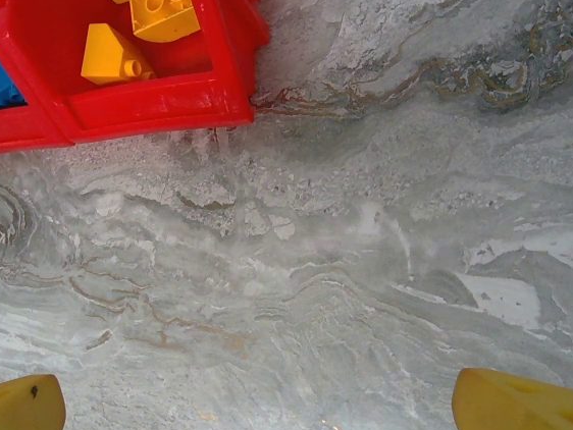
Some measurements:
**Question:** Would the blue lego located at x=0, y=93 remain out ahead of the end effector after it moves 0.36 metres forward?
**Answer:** nope

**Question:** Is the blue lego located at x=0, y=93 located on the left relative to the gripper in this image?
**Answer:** yep

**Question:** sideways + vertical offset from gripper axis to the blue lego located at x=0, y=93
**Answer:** 0.173 metres to the left, 0.049 metres up

